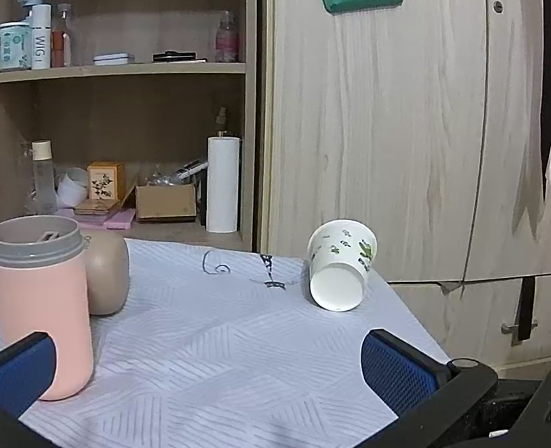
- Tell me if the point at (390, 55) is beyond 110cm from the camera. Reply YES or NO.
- NO.
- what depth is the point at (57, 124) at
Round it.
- The camera is 0.98m from the point at (57, 124).
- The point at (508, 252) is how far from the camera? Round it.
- It's 0.85m away.
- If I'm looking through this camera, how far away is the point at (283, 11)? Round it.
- Approximately 0.67m.
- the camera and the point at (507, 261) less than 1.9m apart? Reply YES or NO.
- YES.
